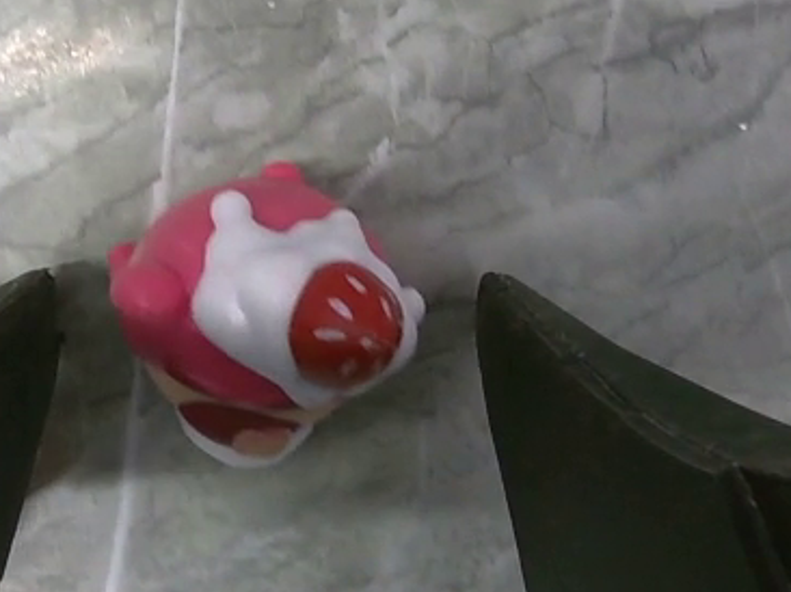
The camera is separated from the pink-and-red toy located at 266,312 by 9 centimetres.
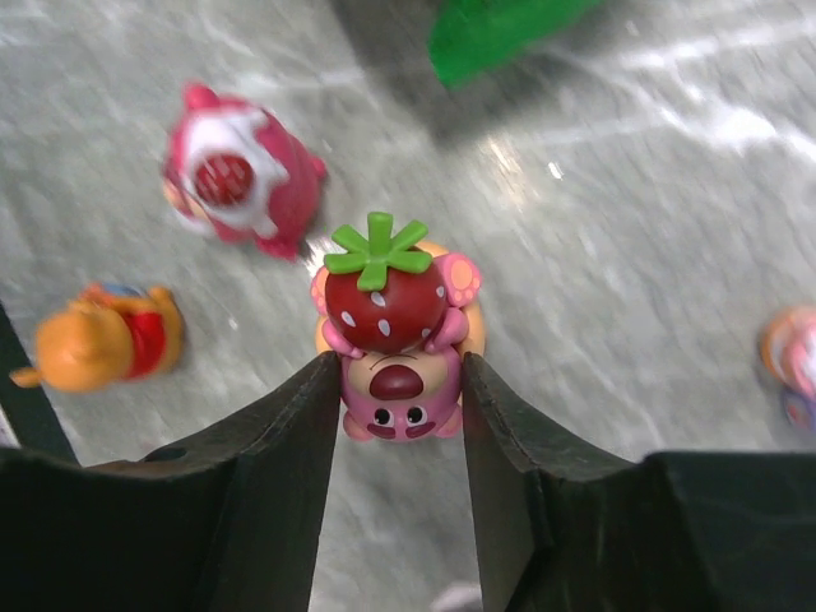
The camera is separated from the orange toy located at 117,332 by 15 centimetres.
